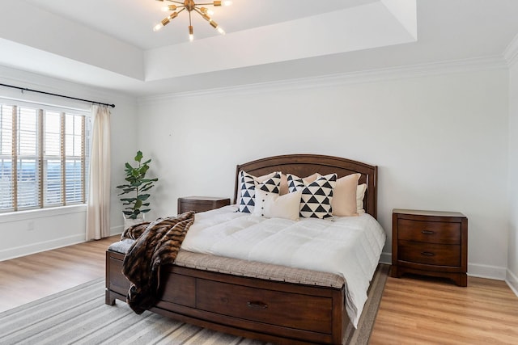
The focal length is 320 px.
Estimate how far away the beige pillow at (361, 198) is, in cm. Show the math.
Endpoints: (362, 183), (359, 213)
Physical size ≈ 35.8 cm
Size in the image = √((362 − 359)² + (213 − 183)²) = 30 px
Depth = focal length × physical size / size in the image = 320 × 35.8 / 30 = 381.9 cm
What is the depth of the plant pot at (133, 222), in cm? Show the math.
Endpoints: (123, 220), (145, 220)
Physical size ≈ 35.0 cm
Size in the image = 145 − 123 = 22 px
Depth = focal length × physical size / size in the image = 320 × 35.0 / 22 = 509.1 cm
